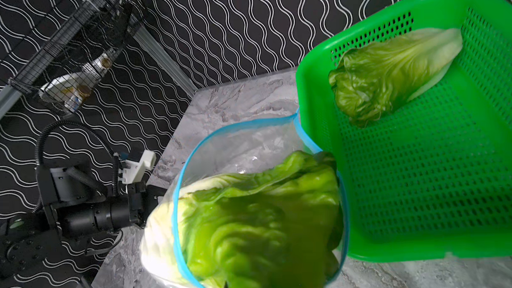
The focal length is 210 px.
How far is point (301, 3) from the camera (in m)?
0.479
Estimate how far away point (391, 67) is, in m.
0.314
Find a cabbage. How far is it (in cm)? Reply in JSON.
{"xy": [383, 74], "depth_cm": 31.7}
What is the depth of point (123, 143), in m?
0.748
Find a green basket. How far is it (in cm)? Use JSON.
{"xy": [448, 170], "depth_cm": 28.6}
